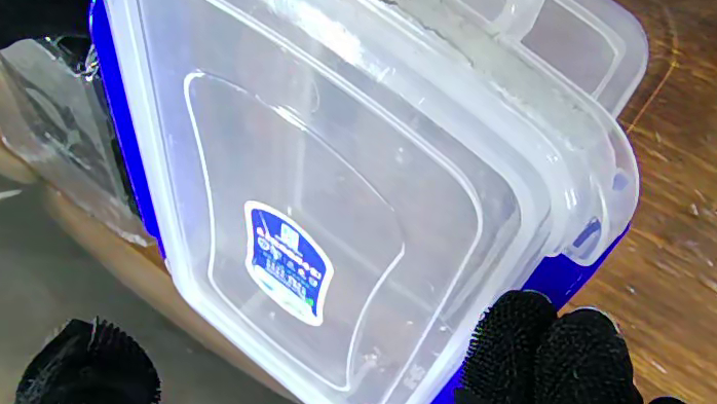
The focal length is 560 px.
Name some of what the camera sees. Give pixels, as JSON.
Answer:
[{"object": "clear container", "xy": [345, 163]}]

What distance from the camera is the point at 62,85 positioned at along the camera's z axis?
0.849 feet

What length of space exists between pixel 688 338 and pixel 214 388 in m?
0.378

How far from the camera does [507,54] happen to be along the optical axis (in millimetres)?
107

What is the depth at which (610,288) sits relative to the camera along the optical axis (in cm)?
19.4

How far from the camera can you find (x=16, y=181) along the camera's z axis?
1.918ft

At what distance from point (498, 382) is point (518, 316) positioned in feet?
0.047

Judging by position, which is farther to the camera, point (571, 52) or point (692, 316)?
point (692, 316)

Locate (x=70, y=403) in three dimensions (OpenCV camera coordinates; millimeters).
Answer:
(-43, 30, 82)

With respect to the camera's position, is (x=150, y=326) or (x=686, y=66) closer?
(x=686, y=66)

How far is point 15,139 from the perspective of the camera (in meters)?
0.343

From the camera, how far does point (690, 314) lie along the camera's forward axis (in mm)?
178

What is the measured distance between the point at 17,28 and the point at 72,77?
0.271 feet

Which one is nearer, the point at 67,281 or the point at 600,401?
the point at 600,401

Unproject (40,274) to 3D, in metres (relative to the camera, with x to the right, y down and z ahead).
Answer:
(-0.288, 0.067, 0.511)

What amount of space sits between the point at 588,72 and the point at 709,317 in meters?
0.093

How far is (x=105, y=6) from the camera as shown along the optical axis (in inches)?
6.37

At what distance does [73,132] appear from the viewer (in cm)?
28.7
